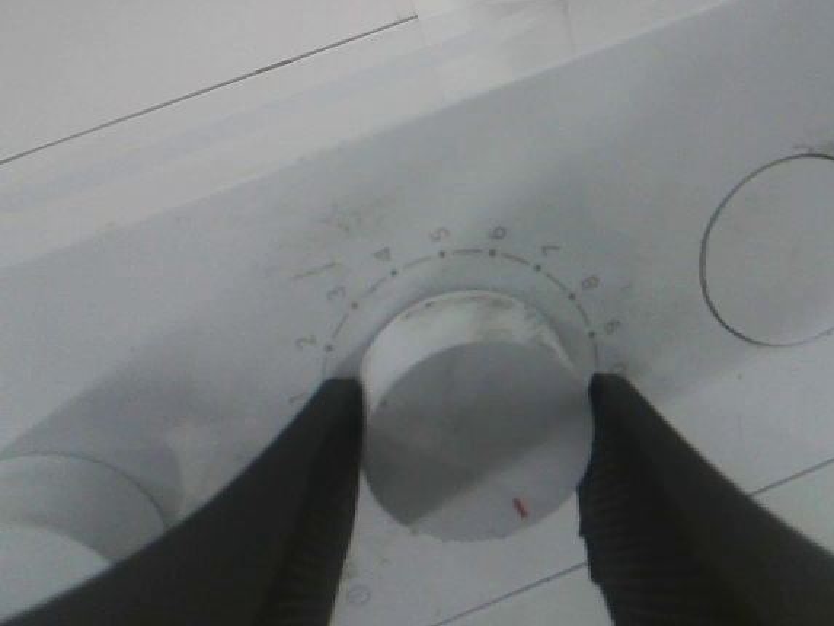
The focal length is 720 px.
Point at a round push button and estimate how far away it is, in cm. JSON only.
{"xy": [793, 249], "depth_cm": 13.1}
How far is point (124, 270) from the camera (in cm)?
11.2
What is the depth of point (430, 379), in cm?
10.4
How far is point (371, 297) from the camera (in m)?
0.119
